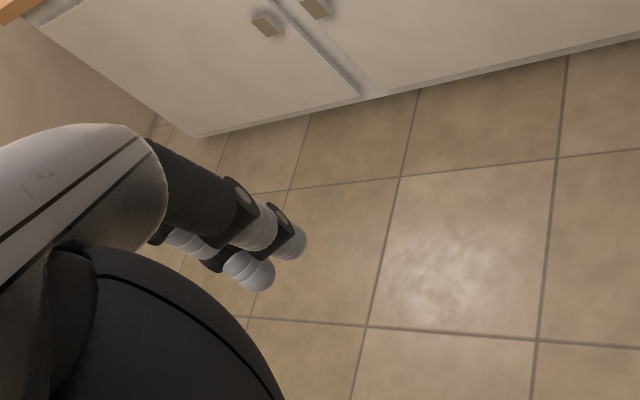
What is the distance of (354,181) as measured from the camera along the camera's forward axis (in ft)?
6.031

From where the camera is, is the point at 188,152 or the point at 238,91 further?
the point at 188,152

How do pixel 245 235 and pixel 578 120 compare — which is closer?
pixel 245 235

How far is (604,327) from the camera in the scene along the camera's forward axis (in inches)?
46.76

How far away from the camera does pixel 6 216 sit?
78 millimetres

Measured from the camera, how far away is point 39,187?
8.8 cm

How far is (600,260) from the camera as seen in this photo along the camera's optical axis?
125.5 cm

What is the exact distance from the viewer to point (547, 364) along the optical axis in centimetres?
122.3

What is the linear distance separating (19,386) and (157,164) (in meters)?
0.067

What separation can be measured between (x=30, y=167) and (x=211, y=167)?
2.344 metres

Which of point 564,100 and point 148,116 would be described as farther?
point 148,116

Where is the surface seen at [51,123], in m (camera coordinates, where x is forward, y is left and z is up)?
(2.526, 1.143, 0.326)

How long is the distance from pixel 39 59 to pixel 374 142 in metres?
1.557

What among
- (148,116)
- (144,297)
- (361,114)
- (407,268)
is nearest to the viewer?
(144,297)

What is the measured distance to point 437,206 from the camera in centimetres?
159.2

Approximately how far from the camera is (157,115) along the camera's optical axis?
293.1 cm

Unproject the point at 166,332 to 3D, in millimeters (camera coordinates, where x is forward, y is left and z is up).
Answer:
(83, 21, -19)

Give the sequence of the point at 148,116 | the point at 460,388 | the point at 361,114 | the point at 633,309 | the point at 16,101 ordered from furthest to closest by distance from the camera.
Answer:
1. the point at 148,116
2. the point at 16,101
3. the point at 361,114
4. the point at 460,388
5. the point at 633,309

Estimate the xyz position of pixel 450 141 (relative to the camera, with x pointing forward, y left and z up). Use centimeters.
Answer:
(167.0, -36.7, 16.5)

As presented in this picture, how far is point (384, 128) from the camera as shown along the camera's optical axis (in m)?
1.866

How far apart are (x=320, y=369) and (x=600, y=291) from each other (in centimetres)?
72.7

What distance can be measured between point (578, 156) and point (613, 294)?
13.91 inches

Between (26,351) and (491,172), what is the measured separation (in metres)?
1.544
